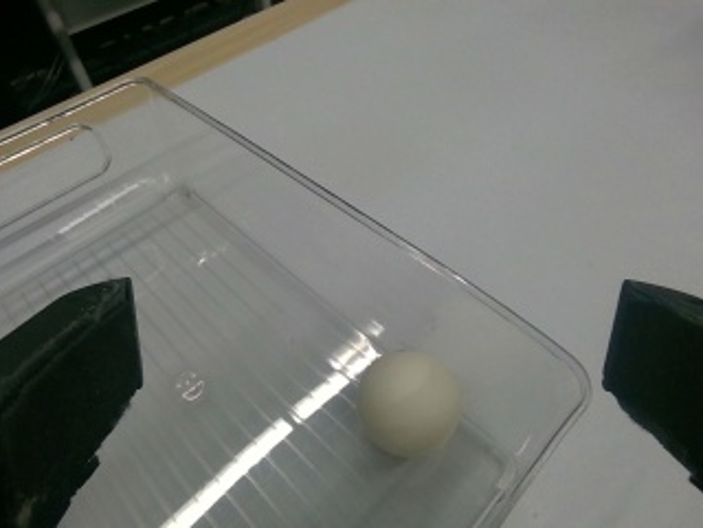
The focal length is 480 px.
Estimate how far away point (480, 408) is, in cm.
20.9
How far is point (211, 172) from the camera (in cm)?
32.1
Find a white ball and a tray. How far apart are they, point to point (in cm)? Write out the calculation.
White ball: pixel (409, 390), depth ~ 17.4 cm
Tray: pixel (126, 192), depth ~ 31.7 cm
Offset in the image plane ~ 18.9 cm
Depth offset = 31.7 - 17.4 = 14.3 cm
Straight-line distance = sqrt(offset in the image plane**2 + depth offset**2) = sqrt(18.9**2 + 14.3**2) = 23.7 cm
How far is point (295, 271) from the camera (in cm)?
26.3
